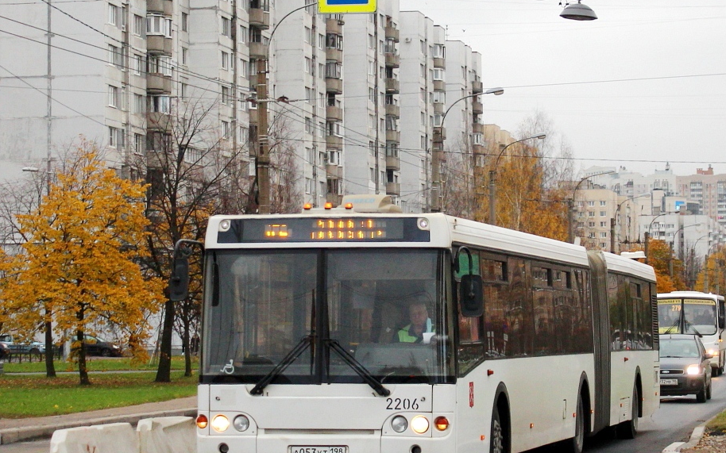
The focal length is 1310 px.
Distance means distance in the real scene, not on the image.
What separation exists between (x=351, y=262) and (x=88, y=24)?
2305 inches

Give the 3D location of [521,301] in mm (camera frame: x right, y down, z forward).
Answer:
(1693, 806, 13902)

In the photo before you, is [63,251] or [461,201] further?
[461,201]

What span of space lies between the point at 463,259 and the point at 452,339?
0.96 m

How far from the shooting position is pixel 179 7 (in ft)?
246

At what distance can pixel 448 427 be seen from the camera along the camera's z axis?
11.0m

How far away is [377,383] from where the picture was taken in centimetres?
1100

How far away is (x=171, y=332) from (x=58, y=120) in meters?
30.5

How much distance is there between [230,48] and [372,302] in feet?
223

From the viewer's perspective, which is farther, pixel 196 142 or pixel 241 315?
pixel 196 142

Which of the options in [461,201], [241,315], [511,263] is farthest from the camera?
[461,201]

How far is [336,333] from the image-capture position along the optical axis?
11.2 metres

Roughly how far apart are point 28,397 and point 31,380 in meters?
9.92

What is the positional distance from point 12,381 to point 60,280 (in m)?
4.04

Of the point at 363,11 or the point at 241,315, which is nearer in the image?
the point at 241,315

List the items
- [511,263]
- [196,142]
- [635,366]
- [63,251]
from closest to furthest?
[511,263], [635,366], [63,251], [196,142]

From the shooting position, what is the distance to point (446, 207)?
75932 mm

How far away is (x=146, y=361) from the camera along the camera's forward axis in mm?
37892

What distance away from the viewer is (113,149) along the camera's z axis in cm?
6762

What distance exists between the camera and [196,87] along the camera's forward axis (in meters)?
74.9

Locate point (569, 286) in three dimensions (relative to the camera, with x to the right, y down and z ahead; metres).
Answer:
(2.56, 0.75, 16.07)

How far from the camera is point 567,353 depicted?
1561cm

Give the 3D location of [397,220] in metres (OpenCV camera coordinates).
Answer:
(0.31, -0.06, 11.52)
